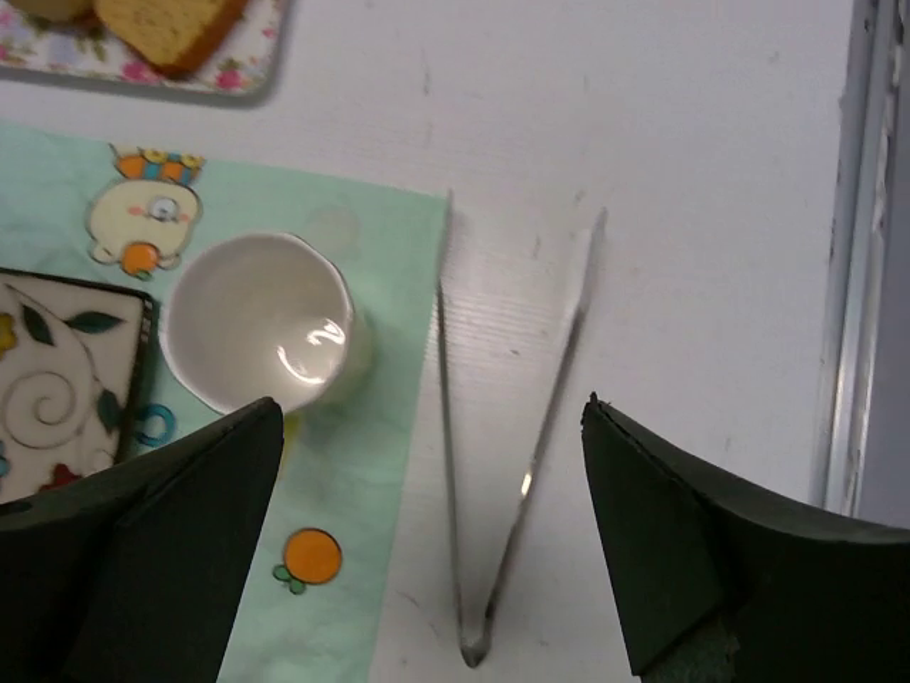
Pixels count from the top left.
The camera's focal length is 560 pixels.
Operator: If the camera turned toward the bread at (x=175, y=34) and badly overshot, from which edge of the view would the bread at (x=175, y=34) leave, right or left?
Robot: Right.
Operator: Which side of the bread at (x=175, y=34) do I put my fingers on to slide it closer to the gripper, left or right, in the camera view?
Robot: Left.
